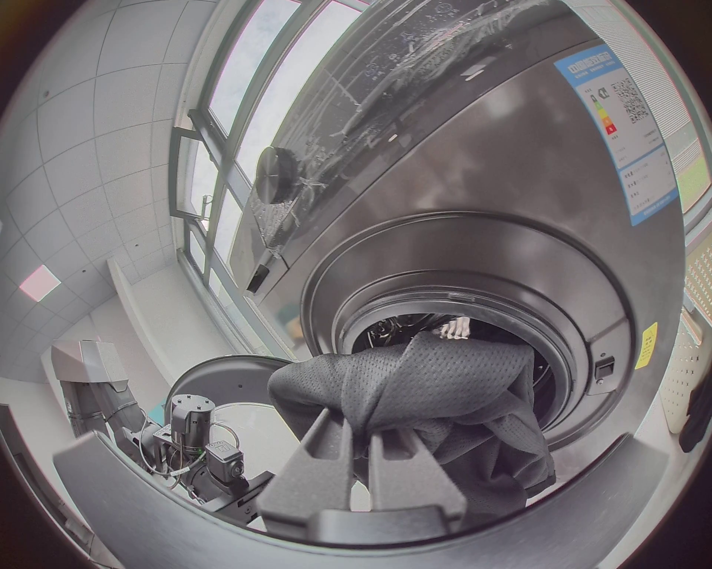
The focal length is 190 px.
What's the depth to the garment at (437, 385)?
[a] 5.8 cm [b] 12.4 cm
Answer: a
What's the depth to point (317, 177)?
[a] 14.7 cm [b] 3.7 cm [c] 7.4 cm [d] 29.2 cm
Answer: a
What's the depth to point (178, 280)?
[a] 1089.8 cm [b] 542.8 cm [c] 2188.1 cm [d] 270.3 cm
Answer: d
What's the depth to point (433, 182)?
[a] 11.2 cm [b] 5.3 cm
Answer: a
